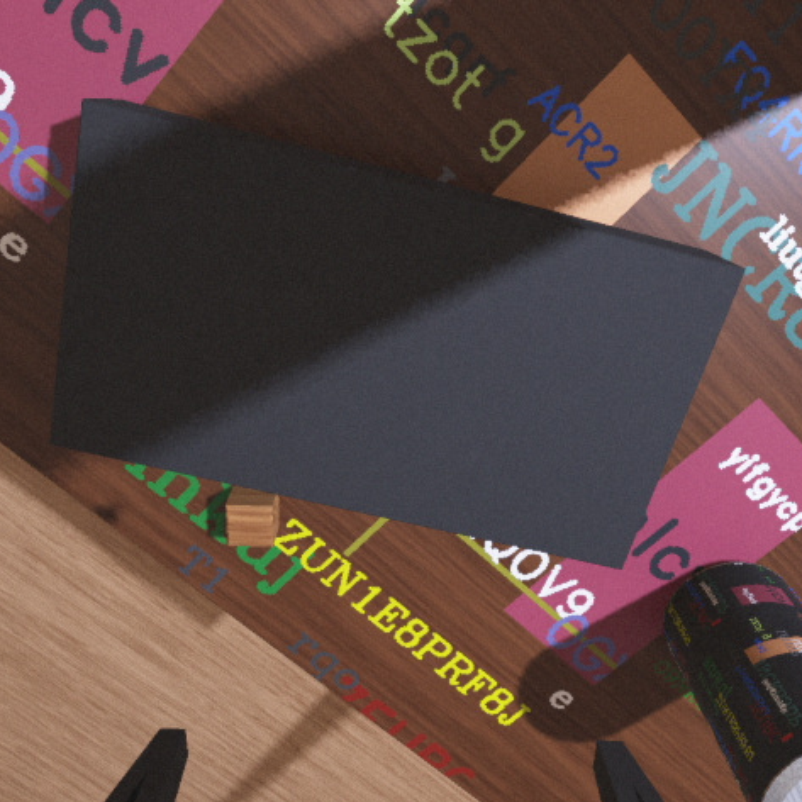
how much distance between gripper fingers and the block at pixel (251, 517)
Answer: Roughly 236mm.
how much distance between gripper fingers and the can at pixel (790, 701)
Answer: Roughly 237mm.
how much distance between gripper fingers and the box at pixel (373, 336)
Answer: Roughly 194mm.
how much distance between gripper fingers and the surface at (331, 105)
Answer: Roughly 256mm.
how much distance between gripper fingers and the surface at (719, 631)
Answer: Roughly 268mm.
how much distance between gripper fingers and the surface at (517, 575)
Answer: Roughly 272mm.
